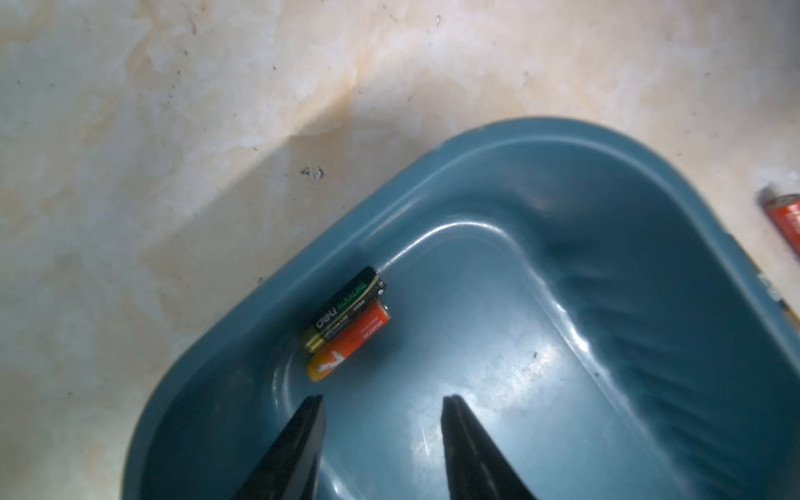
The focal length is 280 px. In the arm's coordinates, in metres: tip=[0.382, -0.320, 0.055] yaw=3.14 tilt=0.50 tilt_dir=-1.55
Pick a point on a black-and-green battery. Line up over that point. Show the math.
Black-and-green battery: pixel (343, 310)
Going straight down, the gripper lands at: (392, 370)
Offset right in the picture ≈ -0.021 m
Offset up in the picture ≈ 0.028 m
Picture right, in the arm's axes = (cos(yaw), sin(yaw)) = (cos(3.14), sin(3.14)) = (-1.000, 0.002)
Picture up, in the arm's axes = (-sin(yaw), cos(yaw)) = (-0.002, -1.000)
Move = offset right × picture right + offset up × picture up = -0.021 × (-1.000, 0.002) + 0.028 × (-0.002, -1.000) = (0.021, -0.028) m
Target = tip + move = (0.382, -0.320) + (0.021, -0.028) = (0.403, -0.348) m
Distance to move = √(0.021² + (-0.028)²) = 0.035 m
Lined up before moving (within 0.02 m)? 0.035 ≥ 0.02, so no
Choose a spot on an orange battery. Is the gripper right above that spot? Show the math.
Orange battery: pixel (348, 341)
Going straight down, the gripper lands at: (392, 370)
Offset right in the picture ≈ -0.019 m
Offset up in the picture ≈ 0.015 m
Picture right, in the arm's axes = (cos(yaw), sin(yaw)) = (cos(3.14), sin(3.14)) = (-1.000, 0.002)
Picture up, in the arm's axes = (-sin(yaw), cos(yaw)) = (-0.002, -1.000)
Move = offset right × picture right + offset up × picture up = -0.019 × (-1.000, 0.002) + 0.015 × (-0.002, -1.000) = (0.019, -0.015) m
Target = tip + move = (0.382, -0.320) + (0.019, -0.015) = (0.401, -0.335) m
Distance to move = √(0.019² + (-0.015)²) = 0.024 m
Lined up (within 0.02 m)? 0.024 ≥ 0.02, so no
